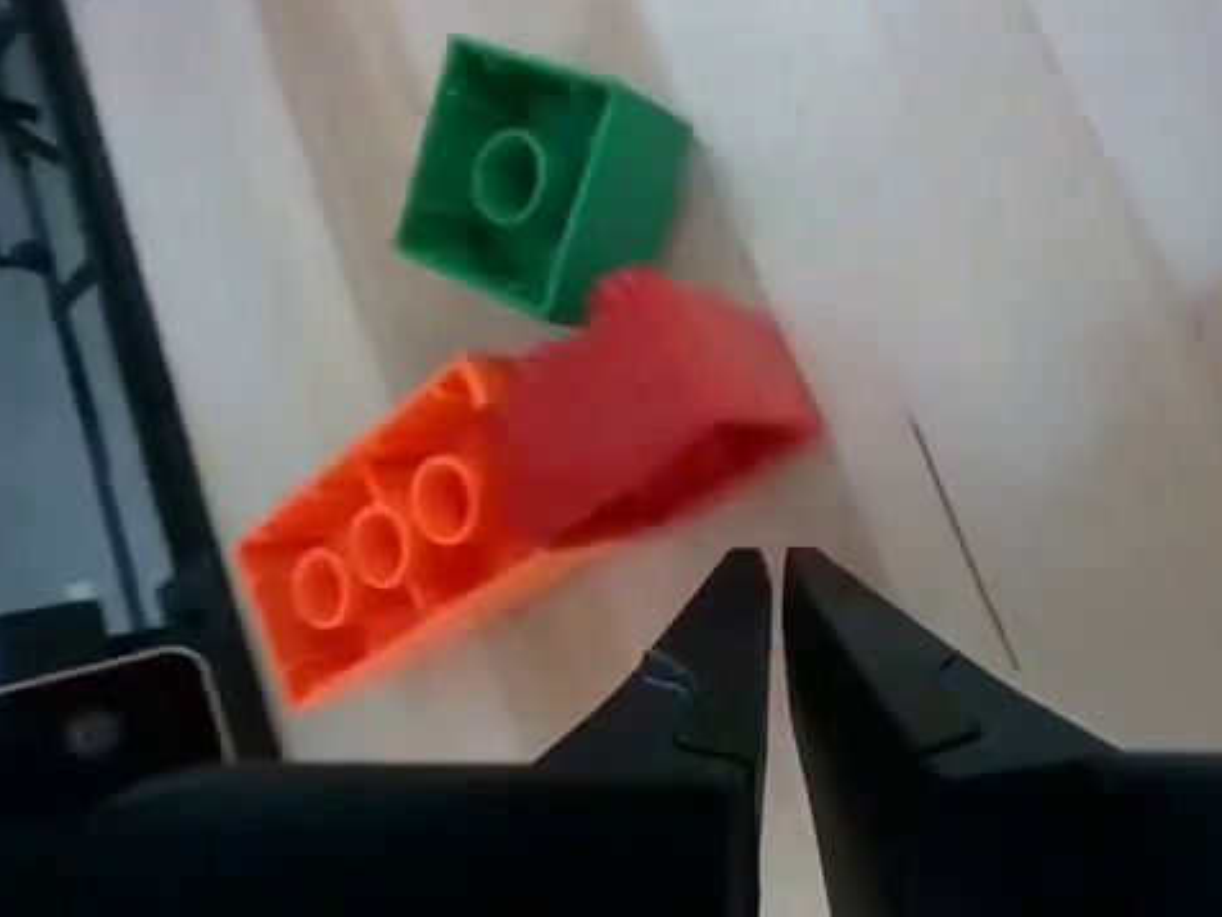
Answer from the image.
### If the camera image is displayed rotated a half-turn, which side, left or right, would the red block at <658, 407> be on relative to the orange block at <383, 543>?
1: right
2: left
2: left

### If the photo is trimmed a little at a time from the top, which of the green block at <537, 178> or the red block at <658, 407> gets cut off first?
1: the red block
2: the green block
2: the green block

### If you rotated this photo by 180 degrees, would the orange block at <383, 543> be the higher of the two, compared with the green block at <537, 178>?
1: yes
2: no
1: yes

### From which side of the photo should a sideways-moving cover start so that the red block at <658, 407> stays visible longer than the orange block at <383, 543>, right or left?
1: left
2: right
1: left

